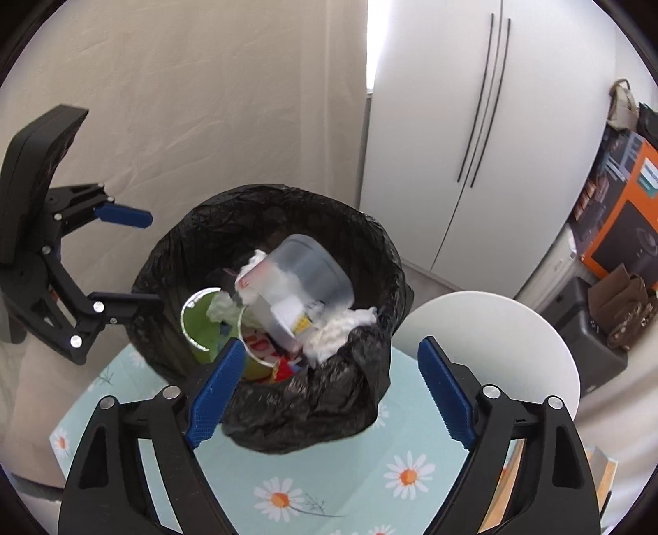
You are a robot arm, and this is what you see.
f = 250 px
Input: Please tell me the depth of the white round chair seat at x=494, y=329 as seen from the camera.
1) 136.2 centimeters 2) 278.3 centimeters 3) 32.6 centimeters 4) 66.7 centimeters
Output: 3
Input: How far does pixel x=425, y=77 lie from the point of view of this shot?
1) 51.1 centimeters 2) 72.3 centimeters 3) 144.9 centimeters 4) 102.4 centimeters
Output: 2
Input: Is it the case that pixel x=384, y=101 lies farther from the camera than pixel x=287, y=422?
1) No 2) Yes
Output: 2
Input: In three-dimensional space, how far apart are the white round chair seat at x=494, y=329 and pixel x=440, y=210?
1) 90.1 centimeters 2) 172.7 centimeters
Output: 1
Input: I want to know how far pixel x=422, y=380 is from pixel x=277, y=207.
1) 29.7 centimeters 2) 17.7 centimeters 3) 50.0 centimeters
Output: 1
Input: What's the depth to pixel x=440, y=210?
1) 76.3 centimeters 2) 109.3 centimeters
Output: 2
